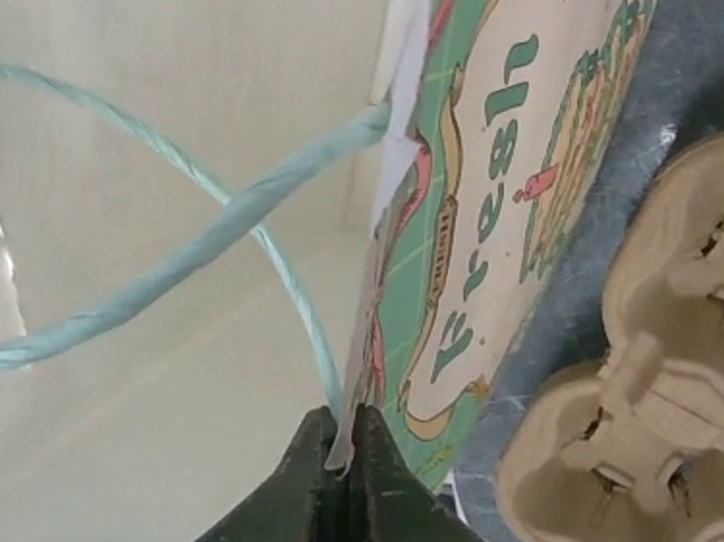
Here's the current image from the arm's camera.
(1) What is the depth value of point <240, 27> (centimeters)? No need to be exact.
Solution: 34
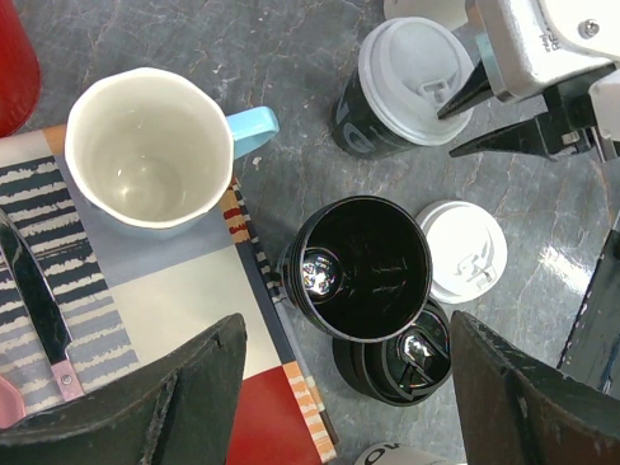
(2) What is the depth value of point <291, 122> (centimeters)? No need to be exact.
Solution: 41
